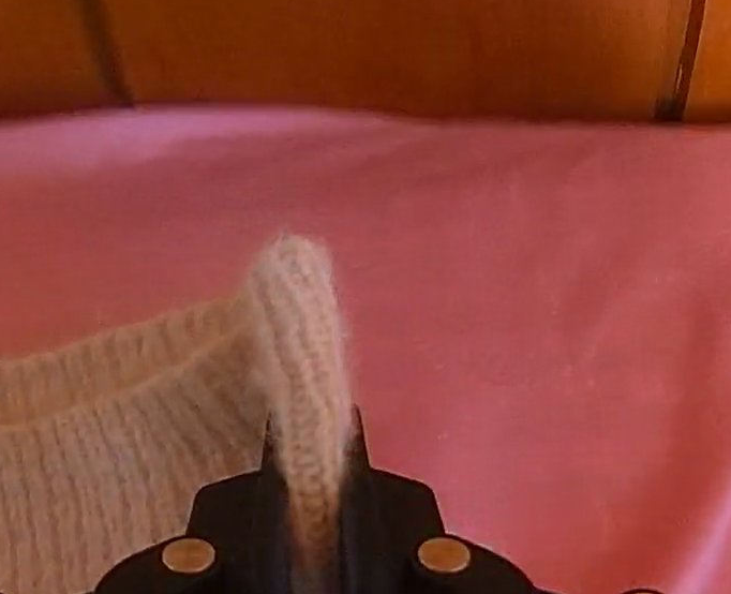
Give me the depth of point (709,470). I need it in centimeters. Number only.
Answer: 20.7
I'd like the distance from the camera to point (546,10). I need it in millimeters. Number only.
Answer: 344
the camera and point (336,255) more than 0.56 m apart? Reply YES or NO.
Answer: NO
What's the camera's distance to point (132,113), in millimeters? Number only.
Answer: 379
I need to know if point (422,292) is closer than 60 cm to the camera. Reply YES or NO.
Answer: YES
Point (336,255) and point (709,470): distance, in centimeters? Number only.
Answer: 18.0
